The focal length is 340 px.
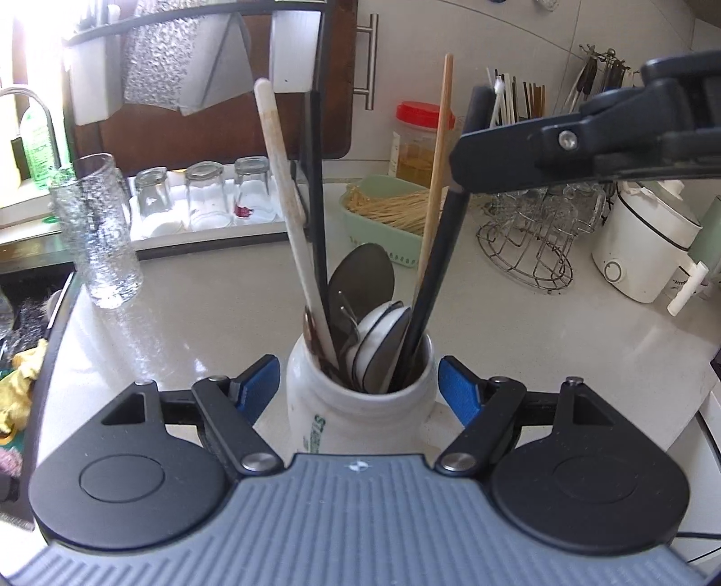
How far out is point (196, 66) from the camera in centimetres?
28.0

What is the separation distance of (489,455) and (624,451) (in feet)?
0.106

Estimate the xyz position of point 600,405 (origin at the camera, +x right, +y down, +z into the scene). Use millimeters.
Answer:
(66, 33, 74)

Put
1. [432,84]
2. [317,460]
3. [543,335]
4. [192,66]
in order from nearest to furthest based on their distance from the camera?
1. [317,460]
2. [192,66]
3. [543,335]
4. [432,84]

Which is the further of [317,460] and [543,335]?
[543,335]

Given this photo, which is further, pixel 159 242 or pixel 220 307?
pixel 159 242

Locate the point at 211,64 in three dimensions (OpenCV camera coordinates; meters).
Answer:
(-0.161, -0.238, 0.286)

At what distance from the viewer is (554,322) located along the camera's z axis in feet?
1.240

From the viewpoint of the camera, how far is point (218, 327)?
322 millimetres

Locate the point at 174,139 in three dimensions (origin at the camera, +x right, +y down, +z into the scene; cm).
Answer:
(-25.1, -19.7, 38.1)

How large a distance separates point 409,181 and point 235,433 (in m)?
0.448

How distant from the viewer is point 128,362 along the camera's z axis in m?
0.270

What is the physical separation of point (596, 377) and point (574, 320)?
9.4 cm

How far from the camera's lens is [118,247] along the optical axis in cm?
31.0

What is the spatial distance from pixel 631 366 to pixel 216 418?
46.1cm

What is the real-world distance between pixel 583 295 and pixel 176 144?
2.017 feet

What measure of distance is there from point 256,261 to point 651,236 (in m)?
0.573

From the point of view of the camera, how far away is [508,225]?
0.522 meters

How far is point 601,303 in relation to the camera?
0.419 metres

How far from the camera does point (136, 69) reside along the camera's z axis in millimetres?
253

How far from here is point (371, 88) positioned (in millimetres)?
479

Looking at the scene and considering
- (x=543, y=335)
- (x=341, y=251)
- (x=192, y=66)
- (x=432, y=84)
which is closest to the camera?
(x=192, y=66)

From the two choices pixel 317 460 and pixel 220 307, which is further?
pixel 220 307
